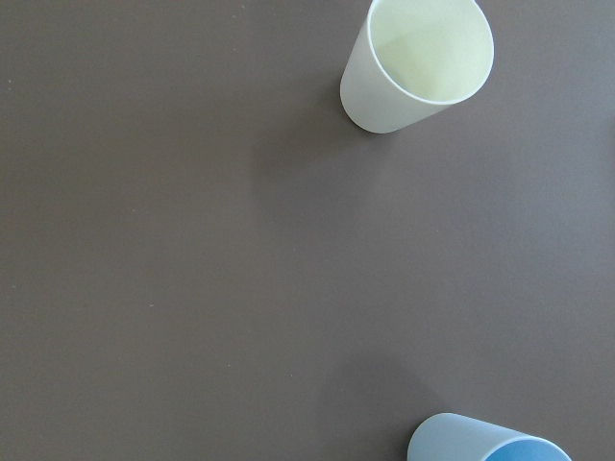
range to point [398, 195] (mm) = 321
camera depth of point [4, 382] (mm) = 251
depth to point [567, 100] (mm) = 366
depth of point [26, 261] (mm) = 261
point [398, 195] to point [287, 109] straight line (mm) = 99
depth to point [226, 195] (mm) = 292
point [211, 172] depth estimate (mm) = 292
point [287, 109] depth from viewpoint (mm) = 309
